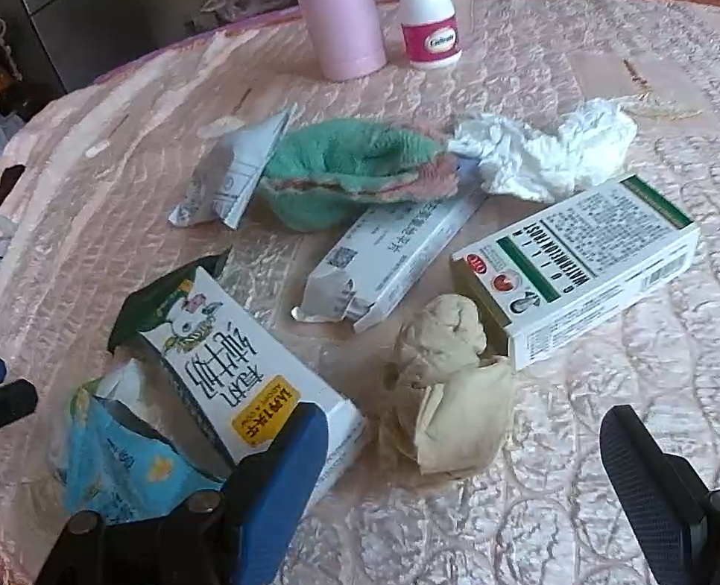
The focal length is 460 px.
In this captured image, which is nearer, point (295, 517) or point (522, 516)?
point (295, 517)

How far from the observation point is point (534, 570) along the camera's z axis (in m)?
0.128

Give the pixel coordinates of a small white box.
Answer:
(393, 253)

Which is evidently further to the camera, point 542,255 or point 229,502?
point 542,255

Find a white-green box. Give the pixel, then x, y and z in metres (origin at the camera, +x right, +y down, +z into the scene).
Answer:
(579, 267), at (0.086, -0.010, 0.165)

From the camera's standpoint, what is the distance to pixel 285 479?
0.299ft

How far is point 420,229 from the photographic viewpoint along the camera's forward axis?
217 millimetres

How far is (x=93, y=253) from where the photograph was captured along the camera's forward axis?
1.186ft

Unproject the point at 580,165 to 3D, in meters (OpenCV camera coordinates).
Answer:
(0.113, -0.067, 0.213)

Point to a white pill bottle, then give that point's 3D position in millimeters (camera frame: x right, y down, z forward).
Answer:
(428,10), at (47, -239, 334)

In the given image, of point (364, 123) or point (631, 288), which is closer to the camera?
point (631, 288)

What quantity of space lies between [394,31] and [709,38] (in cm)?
35.2

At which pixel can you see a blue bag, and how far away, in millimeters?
(117, 461), 164 millimeters

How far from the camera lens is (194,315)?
20.2cm

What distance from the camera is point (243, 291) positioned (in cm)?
26.1

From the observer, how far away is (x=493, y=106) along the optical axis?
30.8 cm

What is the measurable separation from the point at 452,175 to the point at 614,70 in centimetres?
22.7

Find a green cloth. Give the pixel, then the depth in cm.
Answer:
(348, 171), 23.3 cm

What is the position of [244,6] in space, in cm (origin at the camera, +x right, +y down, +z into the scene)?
(-44.6, -95.0, 130.7)

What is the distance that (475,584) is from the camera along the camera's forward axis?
0.433ft

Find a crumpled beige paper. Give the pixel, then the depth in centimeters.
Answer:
[445,394], 13.9 centimeters

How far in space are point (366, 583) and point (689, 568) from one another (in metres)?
0.123
